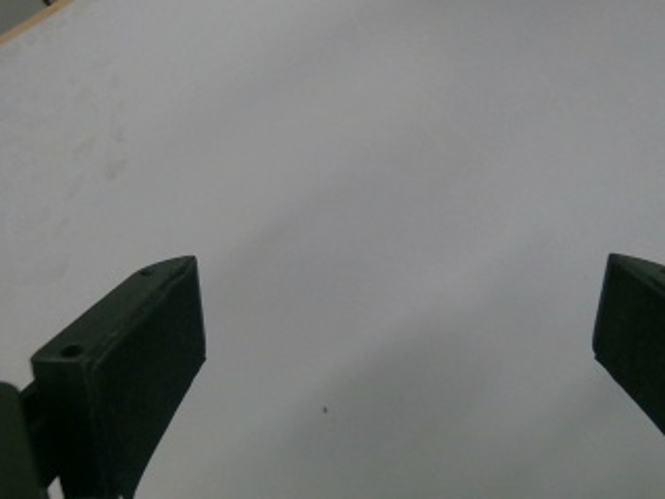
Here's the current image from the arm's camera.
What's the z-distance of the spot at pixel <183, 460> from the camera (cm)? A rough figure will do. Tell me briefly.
In this image, the depth of the spot at pixel <183, 460> is roughly 15 cm.
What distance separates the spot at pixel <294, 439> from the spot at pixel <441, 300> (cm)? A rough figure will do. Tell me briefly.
Between the spot at pixel <294, 439> and the spot at pixel <441, 300>, the distance is 6 cm.
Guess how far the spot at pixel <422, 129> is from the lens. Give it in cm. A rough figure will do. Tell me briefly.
The spot at pixel <422, 129> is at a depth of 18 cm.
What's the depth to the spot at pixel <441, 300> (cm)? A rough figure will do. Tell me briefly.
From the lens, the spot at pixel <441, 300> is about 15 cm away.
